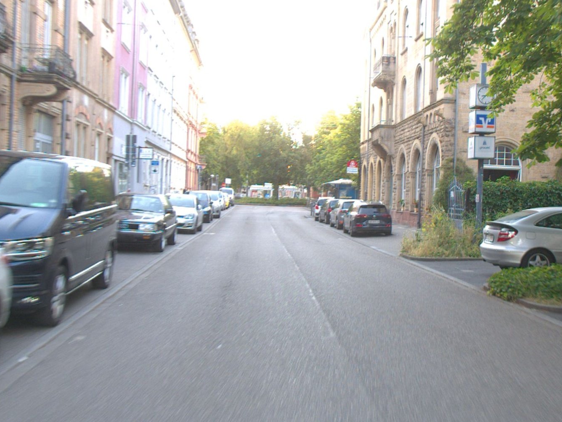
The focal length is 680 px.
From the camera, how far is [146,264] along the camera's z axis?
570 inches

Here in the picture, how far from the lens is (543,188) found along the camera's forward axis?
2517cm

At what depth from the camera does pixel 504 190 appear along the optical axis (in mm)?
25274

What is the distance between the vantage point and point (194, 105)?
3019 inches

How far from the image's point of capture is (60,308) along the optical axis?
26.2 feet

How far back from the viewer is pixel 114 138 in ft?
112

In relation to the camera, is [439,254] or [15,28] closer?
[439,254]

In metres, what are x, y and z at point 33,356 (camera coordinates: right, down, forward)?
(-2.34, 1.32, 6.62)

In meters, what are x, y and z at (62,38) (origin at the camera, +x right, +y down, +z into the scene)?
(-7.79, -5.89, 24.67)

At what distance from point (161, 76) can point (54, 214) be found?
4375 cm

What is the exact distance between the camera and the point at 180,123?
205ft

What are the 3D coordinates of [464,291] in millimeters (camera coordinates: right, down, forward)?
(3146, 1318, 11534)

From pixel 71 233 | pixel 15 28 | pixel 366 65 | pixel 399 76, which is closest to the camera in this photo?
pixel 71 233

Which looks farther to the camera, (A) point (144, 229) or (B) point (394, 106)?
(B) point (394, 106)

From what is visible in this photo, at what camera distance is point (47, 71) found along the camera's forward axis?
2050cm

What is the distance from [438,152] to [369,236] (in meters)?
5.75

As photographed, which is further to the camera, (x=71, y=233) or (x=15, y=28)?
(x=15, y=28)

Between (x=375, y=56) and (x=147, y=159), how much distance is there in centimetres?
1702

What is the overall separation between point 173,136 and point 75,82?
36.6 meters

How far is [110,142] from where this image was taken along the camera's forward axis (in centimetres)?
3378

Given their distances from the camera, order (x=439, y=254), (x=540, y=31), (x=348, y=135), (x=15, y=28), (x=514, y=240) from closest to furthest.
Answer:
(x=540, y=31)
(x=514, y=240)
(x=439, y=254)
(x=15, y=28)
(x=348, y=135)

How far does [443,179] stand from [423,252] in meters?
10.6

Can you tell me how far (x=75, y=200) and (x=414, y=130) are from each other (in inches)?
1095
